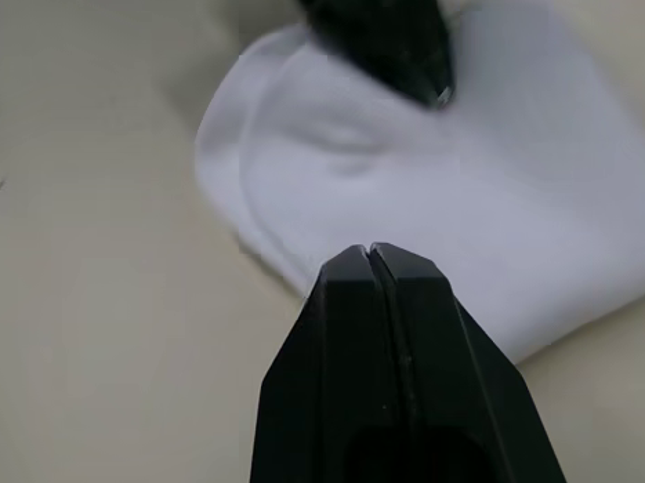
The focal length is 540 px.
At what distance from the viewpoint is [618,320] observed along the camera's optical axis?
0.131m

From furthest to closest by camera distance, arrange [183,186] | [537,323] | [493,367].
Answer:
[183,186] → [537,323] → [493,367]

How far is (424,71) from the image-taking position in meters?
0.139

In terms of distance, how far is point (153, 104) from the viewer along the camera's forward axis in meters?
0.177

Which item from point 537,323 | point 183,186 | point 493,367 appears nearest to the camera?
point 493,367

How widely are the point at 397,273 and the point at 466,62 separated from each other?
0.099m

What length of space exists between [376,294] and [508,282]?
2.49 inches

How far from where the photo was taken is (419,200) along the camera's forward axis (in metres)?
0.141

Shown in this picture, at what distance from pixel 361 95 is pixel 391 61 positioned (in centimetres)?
1.2

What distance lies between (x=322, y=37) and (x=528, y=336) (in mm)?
97

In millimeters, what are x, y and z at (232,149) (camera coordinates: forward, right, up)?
(147, -25, 25)

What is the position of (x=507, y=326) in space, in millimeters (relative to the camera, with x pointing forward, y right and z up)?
(122, 42, -19)

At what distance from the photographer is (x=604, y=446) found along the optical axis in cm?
11.7

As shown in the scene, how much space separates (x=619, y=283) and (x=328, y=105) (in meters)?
0.085

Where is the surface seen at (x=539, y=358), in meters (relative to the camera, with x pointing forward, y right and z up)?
(0.128, 0.051, -0.027)

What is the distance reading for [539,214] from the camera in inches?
5.28

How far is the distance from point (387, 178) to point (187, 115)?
7.2 centimetres

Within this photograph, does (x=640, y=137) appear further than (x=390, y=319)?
Yes

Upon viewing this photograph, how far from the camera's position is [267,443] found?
60 mm

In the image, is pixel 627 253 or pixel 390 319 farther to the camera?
pixel 627 253

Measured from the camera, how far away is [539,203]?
0.136 meters

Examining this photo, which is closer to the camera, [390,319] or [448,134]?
[390,319]

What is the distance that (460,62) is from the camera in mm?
154
